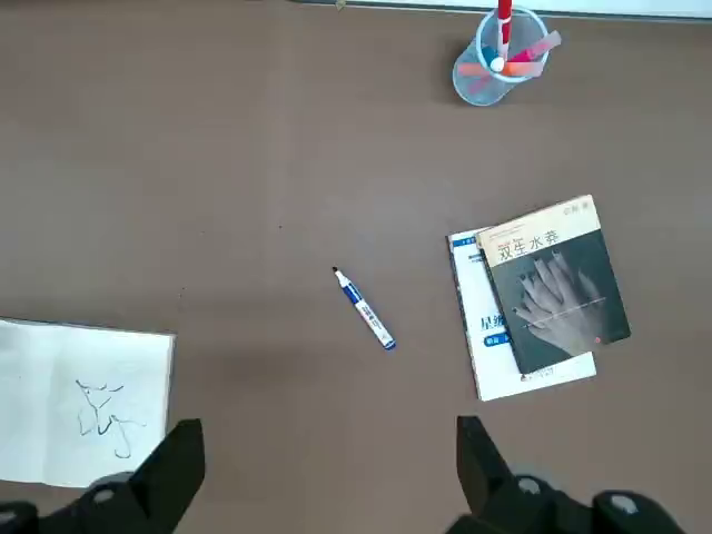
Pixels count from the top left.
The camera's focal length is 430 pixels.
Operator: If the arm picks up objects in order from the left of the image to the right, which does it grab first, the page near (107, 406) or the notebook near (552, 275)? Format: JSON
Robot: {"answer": "the page"}
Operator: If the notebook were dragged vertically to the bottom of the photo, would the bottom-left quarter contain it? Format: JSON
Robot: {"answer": "no"}
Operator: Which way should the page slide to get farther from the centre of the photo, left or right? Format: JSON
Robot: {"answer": "left"}
